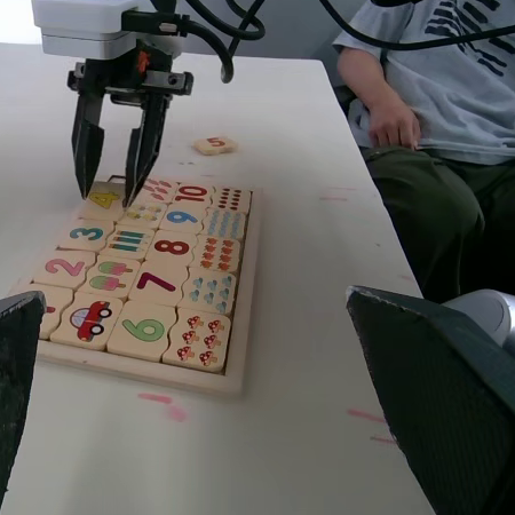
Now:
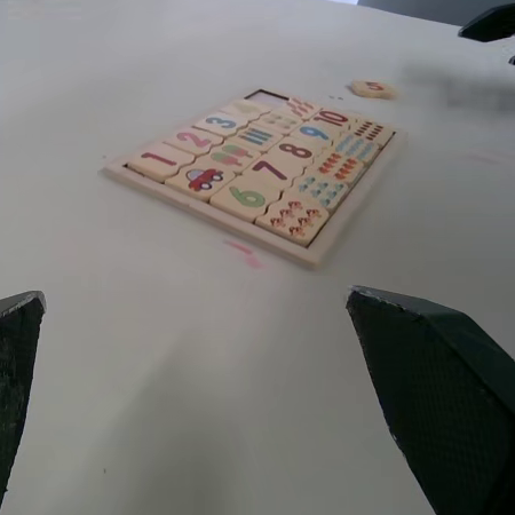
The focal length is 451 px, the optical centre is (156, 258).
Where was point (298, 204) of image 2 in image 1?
[197, 319]
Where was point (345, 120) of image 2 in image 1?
[204, 193]
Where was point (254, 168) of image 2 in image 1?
[139, 286]
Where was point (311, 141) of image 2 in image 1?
[183, 229]
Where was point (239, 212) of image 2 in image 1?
[143, 353]
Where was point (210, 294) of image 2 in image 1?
[146, 486]
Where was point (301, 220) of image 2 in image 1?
[207, 340]
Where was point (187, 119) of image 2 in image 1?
[48, 241]
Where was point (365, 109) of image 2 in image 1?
[217, 171]
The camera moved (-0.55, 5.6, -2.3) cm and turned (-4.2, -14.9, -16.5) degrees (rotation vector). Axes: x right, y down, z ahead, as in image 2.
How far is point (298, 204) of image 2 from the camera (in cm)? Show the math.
Same point in image 1: (197, 319)
Lens distortion: small
Corrected for the turn = (197, 319) rotated by (4.2, 14.9, 16.5) degrees = (303, 315)
Shift in y = 315 − 204 = 111 px
Pixels from centre = 315 − 258 = 57 px
Depth = (focal length × move down − pixels from centre × move ahead) ÷ shift = (451 × 5.6 − 57 × (-2.3)) ÷ 111 = (2525.6 − (-131.1)) ÷ 111 = 2656.7 ÷ 111 = 23.9 cm
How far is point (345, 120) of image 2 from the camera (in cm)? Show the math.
Same point in image 1: (204, 193)
Lens distortion: small
Corrected for the turn = (204, 193) rotated by (4.2, 14.9, 16.5) degrees = (352, 189)
Shift in y = 189 − 120 = 69 px
Pixels from centre = 189 − 258 = -69 px
Depth = (focal length × move down − pixels from centre × move ahead) ÷ shift = (451 × 5.6 − (-69) × (-2.3)) ÷ 69 = (2525.6 − 158.7) ÷ 69 = 2366.9 ÷ 69 = 34.3 cm
